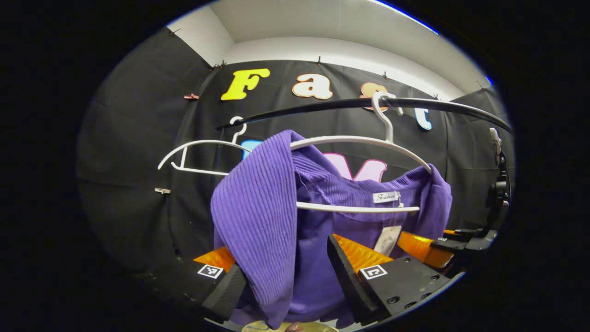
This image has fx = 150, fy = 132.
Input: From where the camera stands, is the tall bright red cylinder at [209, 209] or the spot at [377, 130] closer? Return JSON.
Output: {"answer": null}
Input: Is the distance from the camera to the spot at [359, 205] greater than the distance to the spot at [284, 61]? Return JSON.
Output: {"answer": false}
Input: Depth-wise, which is further back, the spot at [332, 177] or the black rail at [322, 106]? Return JSON.
Output: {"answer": "black rail at [322, 106]"}
Input: I want the one farther from the camera, the spot at [297, 163] or the spot at [257, 118]. Return JSON.
Output: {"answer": "spot at [257, 118]"}
